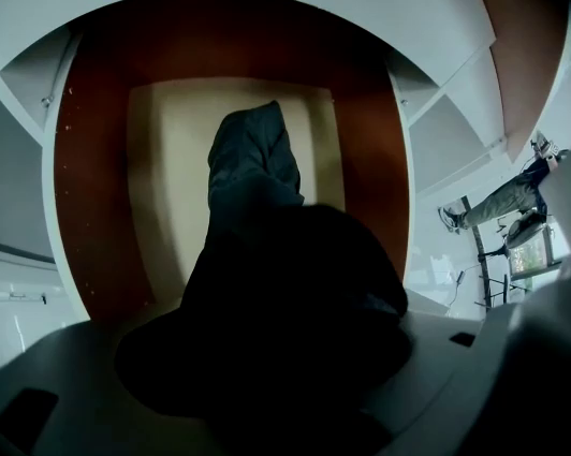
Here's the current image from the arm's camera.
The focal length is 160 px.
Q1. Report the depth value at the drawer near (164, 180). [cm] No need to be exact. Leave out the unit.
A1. 14

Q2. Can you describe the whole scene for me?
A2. A wide-angle, dimly lit view looks into a box-like space with reddish-brown sides and a pale base, with a dark, fabric-like item across the middle. White furniture surfaces surround it, and the gripper's grey parts show along the bottom. At the right edge, part of a person's leg and shoe can be seen in a brighter room with a window.

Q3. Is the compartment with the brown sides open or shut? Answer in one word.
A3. Open

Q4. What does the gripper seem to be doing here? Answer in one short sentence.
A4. It seems to be putting a dark, soft item into a compartment or taking it out.

